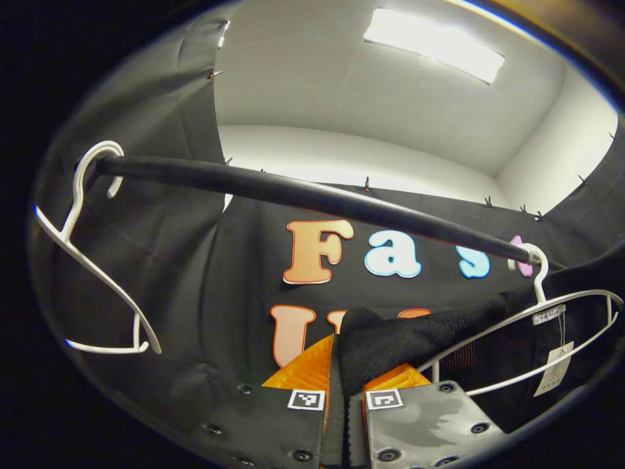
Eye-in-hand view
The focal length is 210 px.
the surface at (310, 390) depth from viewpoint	62 millimetres
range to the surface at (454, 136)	1486 millimetres
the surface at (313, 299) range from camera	727 millimetres
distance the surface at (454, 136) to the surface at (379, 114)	802 millimetres
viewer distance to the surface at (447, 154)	1654 millimetres
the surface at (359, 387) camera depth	65 millimetres
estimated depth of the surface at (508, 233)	707 millimetres
